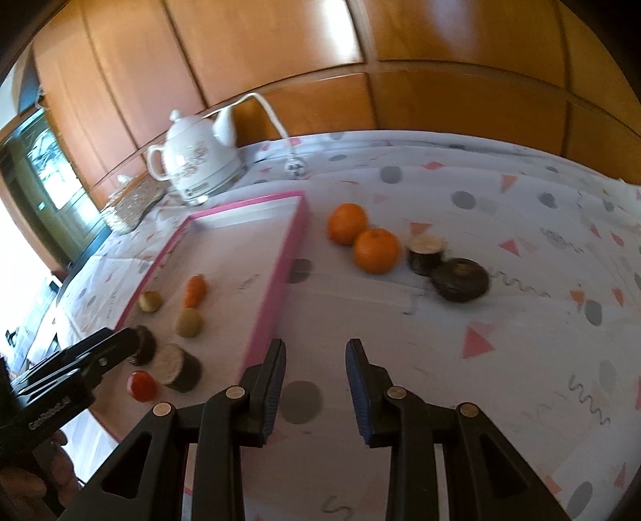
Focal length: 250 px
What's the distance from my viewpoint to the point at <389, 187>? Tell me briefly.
Looking through the camera, the point at <389, 187> is about 289 mm away.
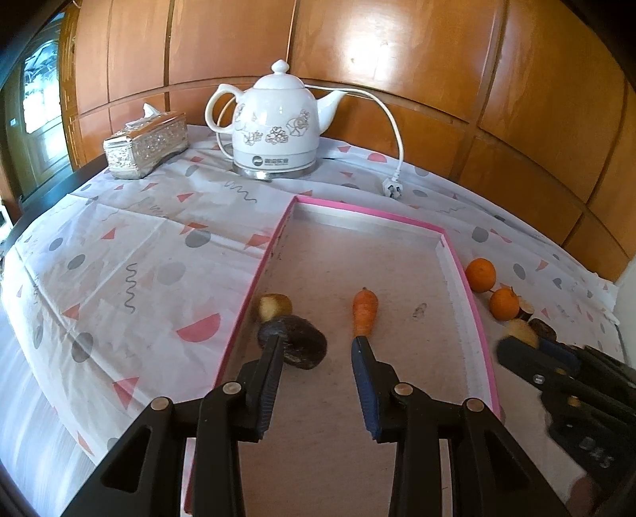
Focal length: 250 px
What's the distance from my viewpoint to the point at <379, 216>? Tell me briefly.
Looking through the camera, the point at <379, 216> is about 271 mm away.
